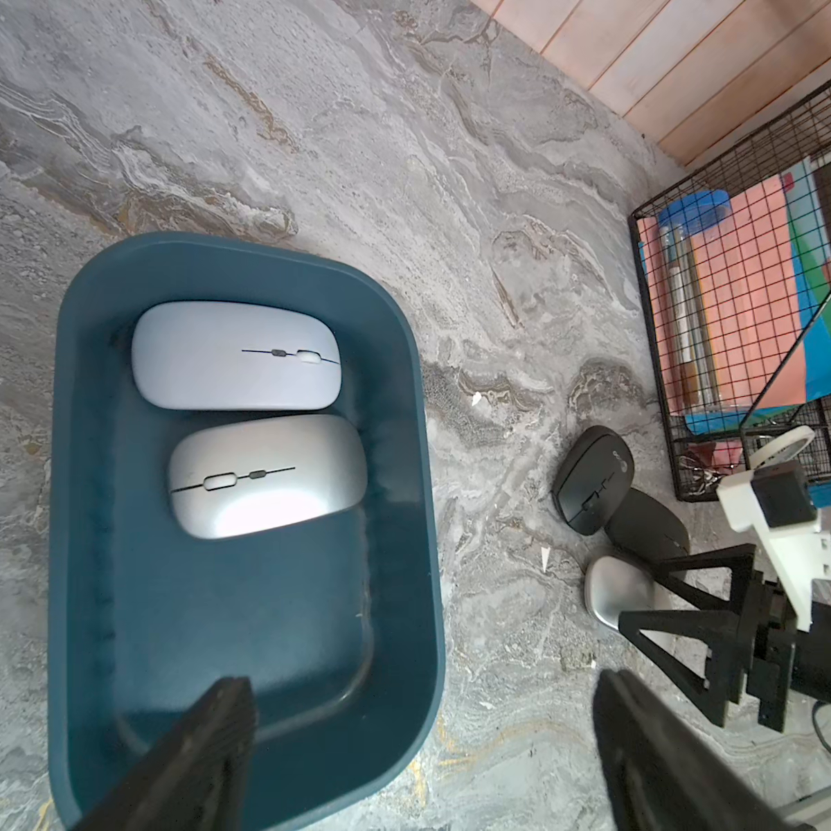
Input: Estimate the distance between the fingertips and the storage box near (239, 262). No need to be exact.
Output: 21 centimetres
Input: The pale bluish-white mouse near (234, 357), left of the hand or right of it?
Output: left
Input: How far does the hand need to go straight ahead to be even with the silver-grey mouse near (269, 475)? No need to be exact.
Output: 15 centimetres
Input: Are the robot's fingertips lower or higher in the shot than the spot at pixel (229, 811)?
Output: higher
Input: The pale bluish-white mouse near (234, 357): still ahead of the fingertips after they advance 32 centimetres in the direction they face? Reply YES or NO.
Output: NO
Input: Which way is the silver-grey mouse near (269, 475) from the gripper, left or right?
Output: left
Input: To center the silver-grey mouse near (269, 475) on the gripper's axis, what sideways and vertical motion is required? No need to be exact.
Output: left: 8 centimetres, down: 5 centimetres
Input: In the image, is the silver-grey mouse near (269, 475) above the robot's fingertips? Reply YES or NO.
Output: YES
